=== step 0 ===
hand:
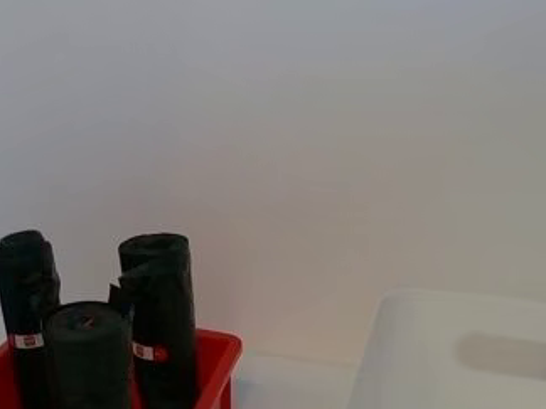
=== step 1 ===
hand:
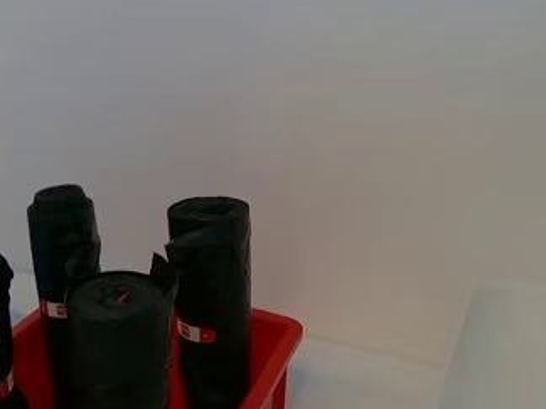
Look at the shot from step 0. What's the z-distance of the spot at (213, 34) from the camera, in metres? Around 0.534 metres.
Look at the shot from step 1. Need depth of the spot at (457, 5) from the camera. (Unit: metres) Around 0.437 metres.
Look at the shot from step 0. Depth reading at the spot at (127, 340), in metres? Around 0.340 metres.
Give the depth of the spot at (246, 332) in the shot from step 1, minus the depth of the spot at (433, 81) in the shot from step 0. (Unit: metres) -0.108 metres.
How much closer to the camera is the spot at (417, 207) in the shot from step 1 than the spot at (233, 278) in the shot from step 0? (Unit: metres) 0.109 metres.
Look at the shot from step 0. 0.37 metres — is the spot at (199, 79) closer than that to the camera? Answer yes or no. No.
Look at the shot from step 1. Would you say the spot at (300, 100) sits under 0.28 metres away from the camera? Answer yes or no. No.
